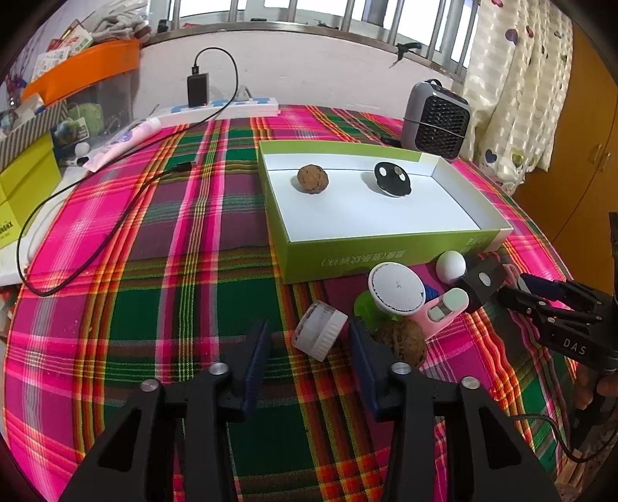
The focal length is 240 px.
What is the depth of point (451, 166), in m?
0.252
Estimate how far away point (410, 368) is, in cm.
7.6
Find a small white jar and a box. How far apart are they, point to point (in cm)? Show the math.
Small white jar: at (320, 330), depth: about 10.4 cm
Box: at (380, 216), depth: about 20.7 cm
Gap in the image plane: about 9.4 cm
Depth gap = 20.7 - 10.4 = 10.3 cm
Distance = sqrt(gap in the image plane^2 + depth gap^2) = sqrt(9.4^2 + 10.3^2) = 13.9 cm
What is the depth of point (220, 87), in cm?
42.9
